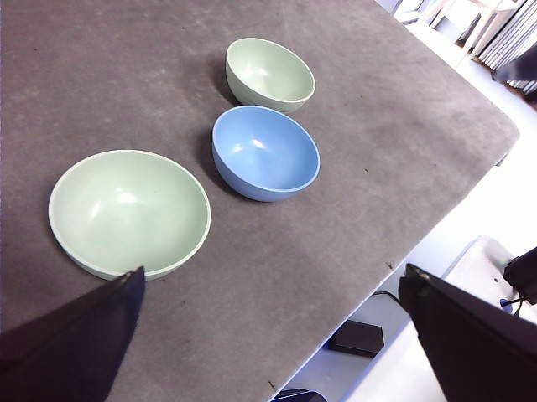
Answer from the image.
Centering the tool tip on the green bowl seen at (129, 212) calls for a sideways translation of fifteen centimetres left.
Depth-wise, along the approach, the green bowl seen at (129, 212) lies in front of the fingers by twenty-five centimetres.
The straight-line distance between the gripper tips and the blue bowl seen at (266, 152) is forty centimetres.
